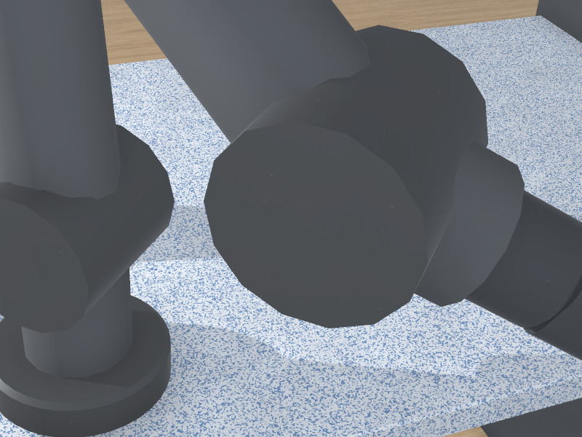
1. Compute the depth difference, the point at (x=52, y=346) minus the point at (x=252, y=192). In centimeters, please.
25.5 centimeters.
2. Compute the depth difference, the point at (x=573, y=38) minus the point at (x=419, y=57). In centimeters, please.
88.9 centimeters.
3. Compute the depth difference, the point at (x=158, y=376) minus the point at (x=365, y=323). In centimeters, please.
27.3 centimeters.
4. Please determine how far apart the point at (x=419, y=57) and the point at (x=158, y=376) are. In centimeters, please.
35.4 centimeters.
5. Guess how far the point at (x=431, y=340) is from the lens. In centimeters, please.
80.2 centimeters.
6. What's the as-the-crow-flies distance from the point at (x=365, y=323) to the point at (x=52, y=346) in centimeters?
31.8 centimeters.
7. Work out how far the point at (x=252, y=192) is from the point at (x=431, y=340). In centimeters, please.
41.8 centimeters.
